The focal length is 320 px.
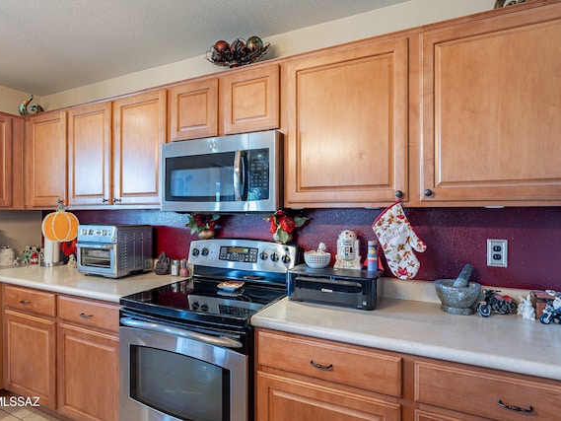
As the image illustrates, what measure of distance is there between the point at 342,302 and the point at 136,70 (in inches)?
92.4

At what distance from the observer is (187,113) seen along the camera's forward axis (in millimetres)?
1887

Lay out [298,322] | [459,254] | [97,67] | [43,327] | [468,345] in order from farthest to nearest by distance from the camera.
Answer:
[97,67]
[43,327]
[459,254]
[298,322]
[468,345]

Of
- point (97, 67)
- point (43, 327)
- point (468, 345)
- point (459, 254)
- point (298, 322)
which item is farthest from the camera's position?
point (97, 67)

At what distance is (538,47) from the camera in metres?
1.22

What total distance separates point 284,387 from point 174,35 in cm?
208

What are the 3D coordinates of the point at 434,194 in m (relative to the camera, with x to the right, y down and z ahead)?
(0.65, -0.07, 1.38)

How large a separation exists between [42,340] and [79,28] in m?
1.96

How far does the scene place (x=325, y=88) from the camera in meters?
1.55

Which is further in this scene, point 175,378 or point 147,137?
point 147,137

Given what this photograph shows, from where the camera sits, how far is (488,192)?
4.23 feet

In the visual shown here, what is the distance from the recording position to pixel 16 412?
2080mm

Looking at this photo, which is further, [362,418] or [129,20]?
[129,20]

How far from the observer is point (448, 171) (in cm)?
135

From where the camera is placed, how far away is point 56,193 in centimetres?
242

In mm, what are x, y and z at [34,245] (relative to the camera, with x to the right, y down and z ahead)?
(-2335, 336, 2914)

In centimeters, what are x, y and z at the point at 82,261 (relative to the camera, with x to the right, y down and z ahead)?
(-144, 37, 225)

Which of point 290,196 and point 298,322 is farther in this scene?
point 290,196

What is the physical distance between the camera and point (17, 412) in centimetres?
208

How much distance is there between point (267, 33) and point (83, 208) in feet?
5.94

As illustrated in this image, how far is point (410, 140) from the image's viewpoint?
1.40 m

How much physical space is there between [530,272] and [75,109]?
2973mm

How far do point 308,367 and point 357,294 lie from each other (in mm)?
388
